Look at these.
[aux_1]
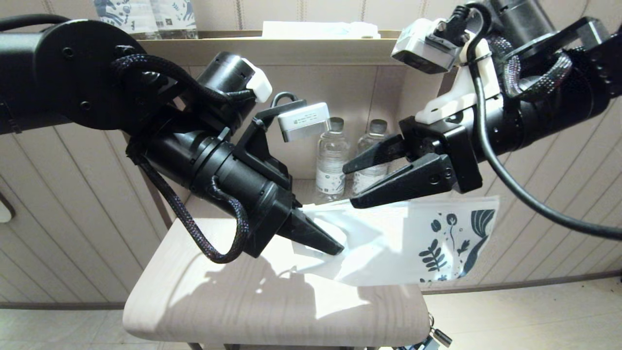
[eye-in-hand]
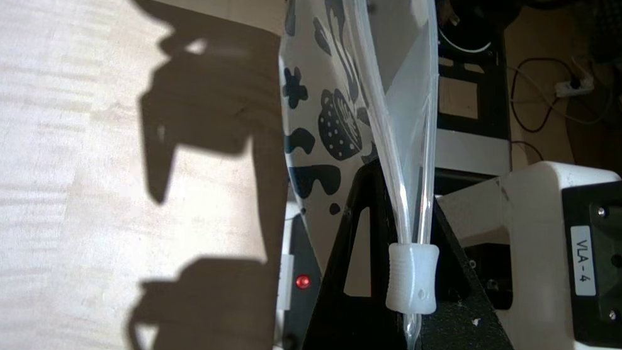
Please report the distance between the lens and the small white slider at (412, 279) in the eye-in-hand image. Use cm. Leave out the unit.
6.9
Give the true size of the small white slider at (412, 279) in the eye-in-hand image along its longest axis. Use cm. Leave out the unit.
1.2
